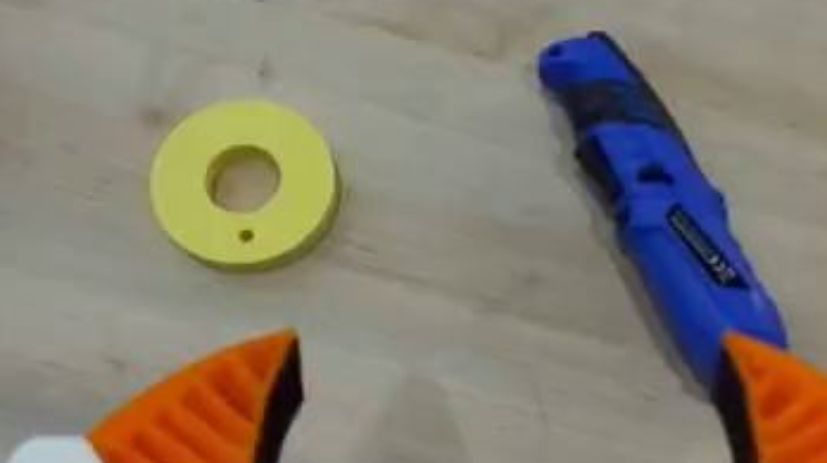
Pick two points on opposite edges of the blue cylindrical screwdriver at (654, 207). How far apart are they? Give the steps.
True size ≈ 4.7 cm
Opposite edges: (614, 227), (707, 181)
Size in pixels = √((707 - 614)² + (227 - 181)²) = 104 px
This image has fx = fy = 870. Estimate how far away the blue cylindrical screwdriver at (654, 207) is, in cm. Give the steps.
Depth = focal length × true size / size in pixels = 870 × 4.7 / 104 = 39.3 cm
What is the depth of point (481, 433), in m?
0.41
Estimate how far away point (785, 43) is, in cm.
49.1
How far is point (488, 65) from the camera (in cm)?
47.4
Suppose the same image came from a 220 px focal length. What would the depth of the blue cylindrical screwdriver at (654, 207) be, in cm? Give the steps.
Depth = focal length × true size / size in pixels = 220 × 4.7 / 104 = 9.9 cm
